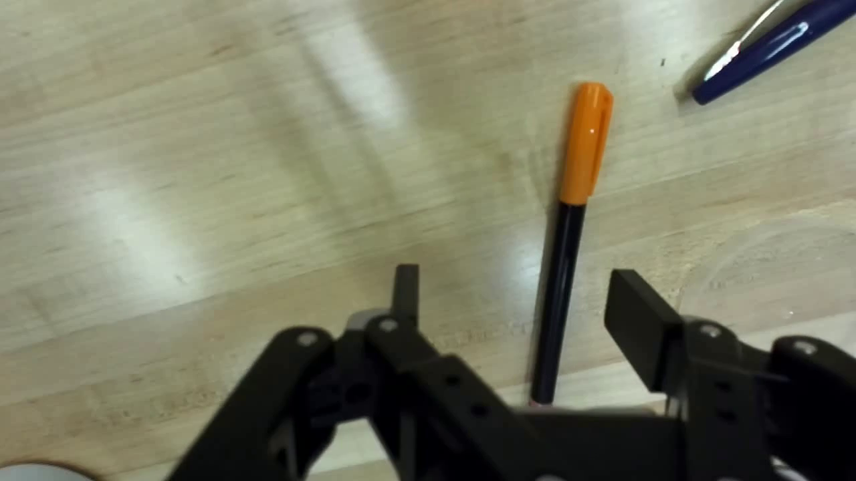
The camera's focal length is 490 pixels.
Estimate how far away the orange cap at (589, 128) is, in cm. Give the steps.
Real size: about 4.2 cm
Edge pixels: (574, 204), (598, 83)
Size in pixels = sqrt((598 - 574)^2 + (204 - 83)^2) = 123 px
Depth = focal length * real size / size in pixels = 490 * 4.2 / 123 = 16.7 cm
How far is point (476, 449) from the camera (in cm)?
7.4
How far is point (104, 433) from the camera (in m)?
0.23
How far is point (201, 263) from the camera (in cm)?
19.2
